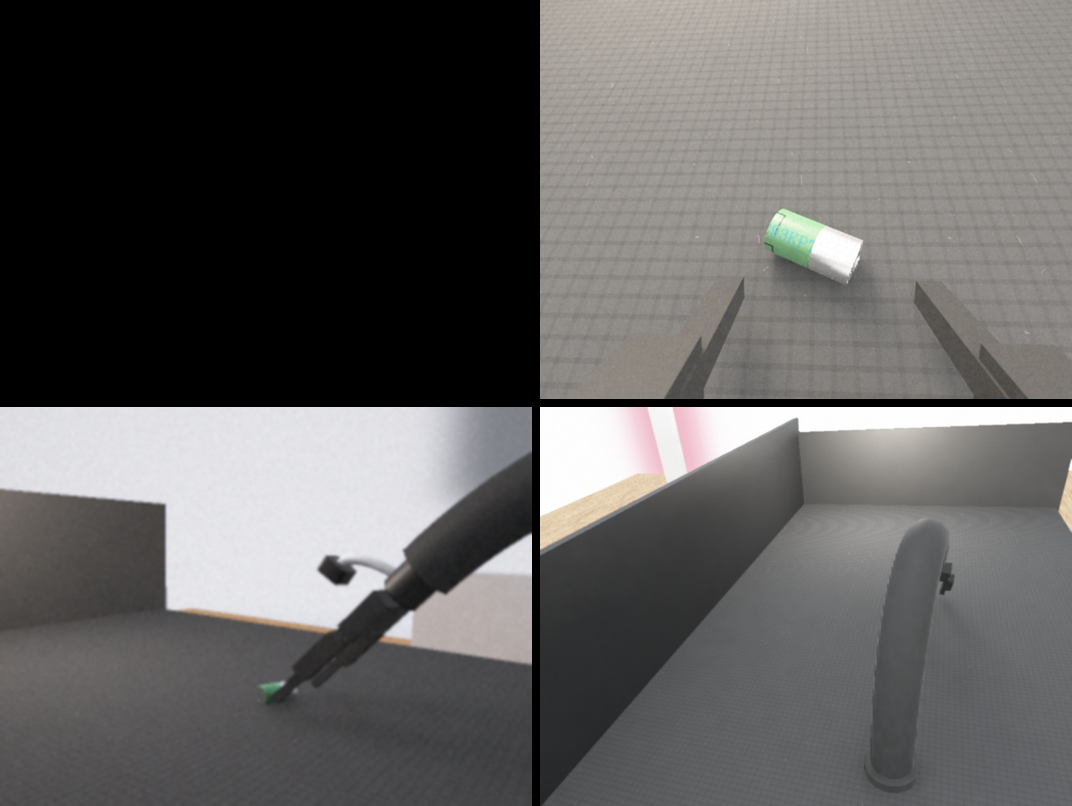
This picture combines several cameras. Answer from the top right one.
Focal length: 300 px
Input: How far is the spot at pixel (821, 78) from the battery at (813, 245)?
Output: 17.8 cm
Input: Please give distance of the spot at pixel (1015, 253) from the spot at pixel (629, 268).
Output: 23.1 cm
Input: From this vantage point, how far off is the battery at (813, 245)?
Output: 16.0 cm
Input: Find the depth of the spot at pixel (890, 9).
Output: 33.3 cm
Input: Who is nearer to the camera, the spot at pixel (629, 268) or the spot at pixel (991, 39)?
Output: the spot at pixel (629, 268)
